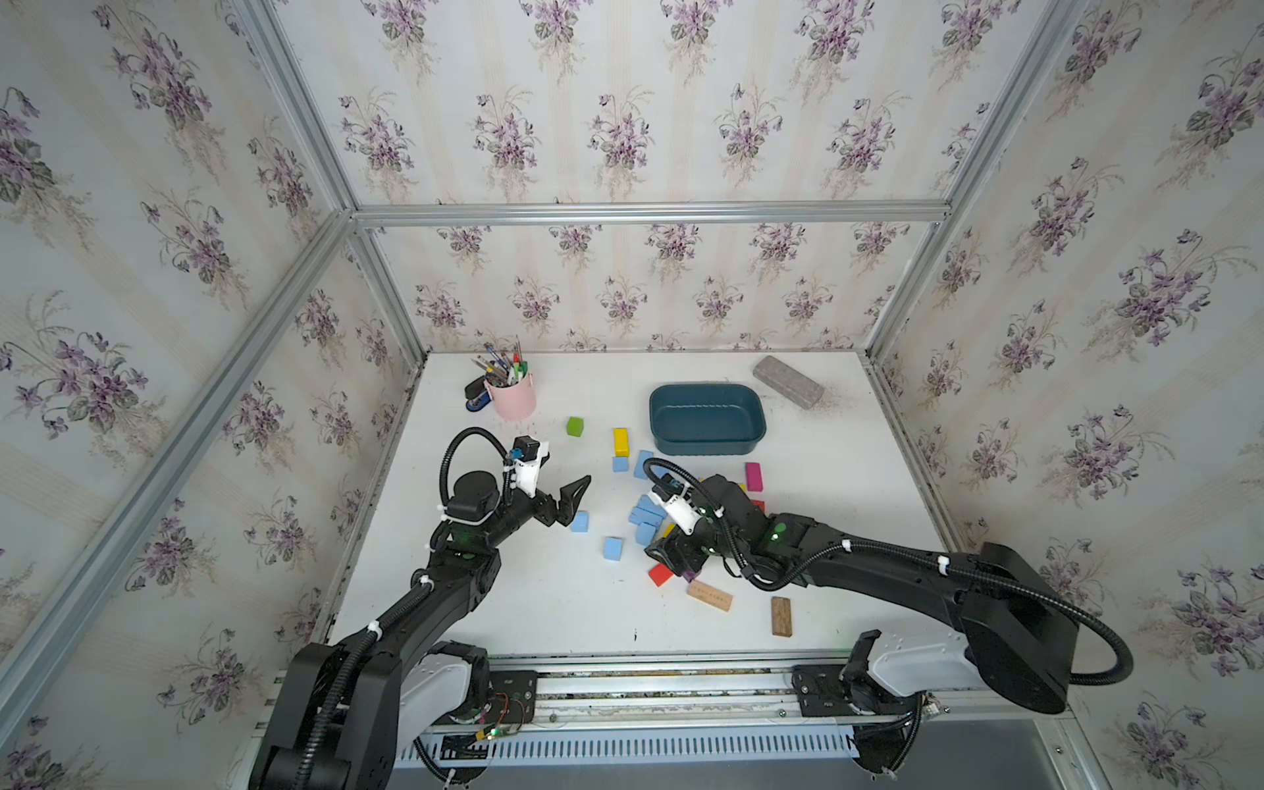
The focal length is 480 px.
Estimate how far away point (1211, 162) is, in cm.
57.3
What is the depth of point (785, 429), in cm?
109.2
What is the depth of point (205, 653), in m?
0.647
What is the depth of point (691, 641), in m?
0.805
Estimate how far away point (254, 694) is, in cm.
72.0
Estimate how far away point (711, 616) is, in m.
0.831
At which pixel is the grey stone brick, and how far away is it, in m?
(788, 380), 1.137 m
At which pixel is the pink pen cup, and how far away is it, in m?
(516, 402), 1.033 m
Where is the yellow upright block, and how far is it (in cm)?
(620, 437), 105.0 cm
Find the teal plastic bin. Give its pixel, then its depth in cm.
(686, 419), 110.0 cm
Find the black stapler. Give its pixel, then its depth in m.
(478, 394), 1.086 m
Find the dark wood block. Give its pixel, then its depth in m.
(780, 605), 0.827 m
